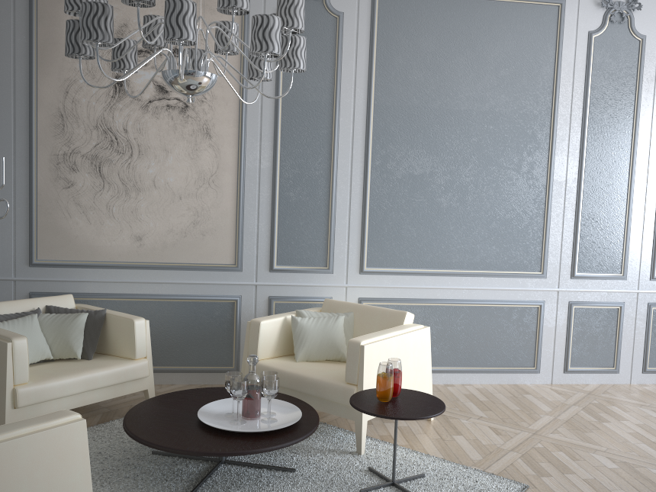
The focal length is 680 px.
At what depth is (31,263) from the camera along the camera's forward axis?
4132 millimetres

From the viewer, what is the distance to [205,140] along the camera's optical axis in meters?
4.22

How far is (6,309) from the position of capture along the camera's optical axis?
11.8 ft

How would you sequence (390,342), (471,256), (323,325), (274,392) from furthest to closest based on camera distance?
(471,256) > (323,325) > (390,342) > (274,392)

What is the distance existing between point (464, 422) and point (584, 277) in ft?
4.92

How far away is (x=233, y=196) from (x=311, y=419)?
5.58ft

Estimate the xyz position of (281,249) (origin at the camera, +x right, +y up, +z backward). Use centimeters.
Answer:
(-30, -2, -434)

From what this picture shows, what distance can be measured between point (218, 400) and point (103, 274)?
137cm

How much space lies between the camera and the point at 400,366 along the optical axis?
2970mm

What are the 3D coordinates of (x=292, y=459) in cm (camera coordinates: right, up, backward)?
(-17, -101, -319)

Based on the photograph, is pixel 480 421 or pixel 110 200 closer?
pixel 480 421

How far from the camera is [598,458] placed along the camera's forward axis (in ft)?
11.1

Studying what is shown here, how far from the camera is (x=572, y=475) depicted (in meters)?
3.16

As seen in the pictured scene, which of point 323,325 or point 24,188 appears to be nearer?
point 323,325

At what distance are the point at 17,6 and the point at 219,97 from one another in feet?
4.19

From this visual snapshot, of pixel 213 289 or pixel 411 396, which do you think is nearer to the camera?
pixel 411 396

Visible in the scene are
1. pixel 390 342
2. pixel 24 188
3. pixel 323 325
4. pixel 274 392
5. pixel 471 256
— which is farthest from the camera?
pixel 471 256

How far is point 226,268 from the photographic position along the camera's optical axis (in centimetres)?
429

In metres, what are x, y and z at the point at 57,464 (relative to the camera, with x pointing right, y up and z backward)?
(-0.82, -0.66, -2.05)

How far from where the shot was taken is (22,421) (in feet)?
6.69

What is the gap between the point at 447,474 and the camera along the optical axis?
10.1 feet

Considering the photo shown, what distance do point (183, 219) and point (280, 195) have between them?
24.6 inches

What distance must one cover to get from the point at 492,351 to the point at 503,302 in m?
0.34
